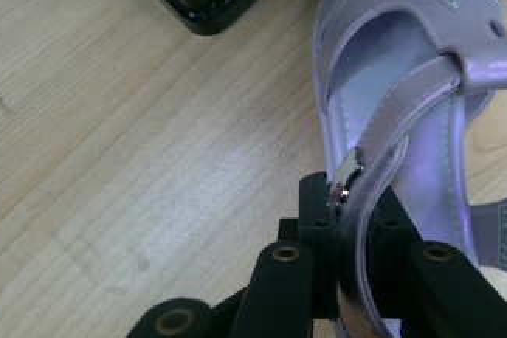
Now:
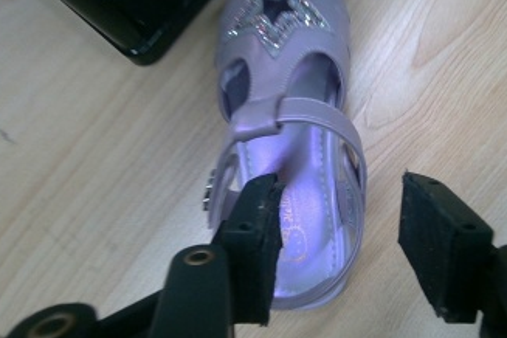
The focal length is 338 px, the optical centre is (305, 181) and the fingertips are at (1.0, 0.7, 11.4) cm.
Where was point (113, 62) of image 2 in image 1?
[161, 24]
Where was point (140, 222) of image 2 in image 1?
[183, 235]
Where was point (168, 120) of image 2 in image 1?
[230, 107]
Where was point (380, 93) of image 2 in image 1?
[494, 111]
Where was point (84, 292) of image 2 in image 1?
[100, 319]
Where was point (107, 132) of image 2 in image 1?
[146, 113]
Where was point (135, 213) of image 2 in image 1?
[178, 223]
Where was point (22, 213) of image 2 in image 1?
[17, 207]
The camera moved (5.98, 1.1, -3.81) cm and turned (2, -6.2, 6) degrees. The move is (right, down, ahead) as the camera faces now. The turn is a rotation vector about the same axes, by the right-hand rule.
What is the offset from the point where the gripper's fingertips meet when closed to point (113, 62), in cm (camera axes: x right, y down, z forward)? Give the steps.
In image 1: (161, 24)
Lens distortion: small
With the camera's turn undone = (161, 24) rotated by (-2, 6.2, -6) degrees = (190, 57)
Shift in x = 190 - 113 = 77 px
Pixels from centre = 190 - 305 = -115 px
Depth = (focal length * move right - pixels from centre * move ahead) / shift = (338 * 5.98 - (-115) * (-3.81)) / 77 = (2021.24 - 438.15) / 77 = 1583.09 / 77 = 20.6 cm
Right of the camera ≈ -11.9 cm
Down from the camera ≈ -7.3 cm
From the fingertips = (right, down, depth) - fingertips = (-11.9, -7.3, 20.6) - (1.0, 0.7, 11.4) = (-12.9, -8.0, 9.2) cm
Would closing now pinch that exact spot? no
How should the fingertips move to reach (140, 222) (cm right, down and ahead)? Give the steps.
In image 1: (183, 235)
Lens distortion: small
With the camera's turn undone = (183, 235) rotated by (-2, 6.2, -6) degrees = (229, 256)
Shift in x = 229 - 140 = 89 px
Pixels from centre = 229 - 305 = -76 px
Depth = (focal length * move right - pixels from centre * move ahead) / shift = (338 * 5.98 - (-76) * (-3.81)) / 89 = (2021.24 - 289.56) / 89 = 1731.68 / 89 = 19.5 cm
Right of the camera = (x - centre x) * depth / focal length = (140 - 305) * 19.5 / 338 = -9.5 cm
Down from the camera = (y - centre y) * depth / focal length = (222 - 181) * 19.5 / 338 = 2.4 cm
From the fingertips = (right, down, depth) - fingertips = (-9.5, 2.4, 19.5) - (1.0, 0.7, 11.4) = (-10.5, 1.7, 8.1) cm
Would closing now pinch that exact spot? no
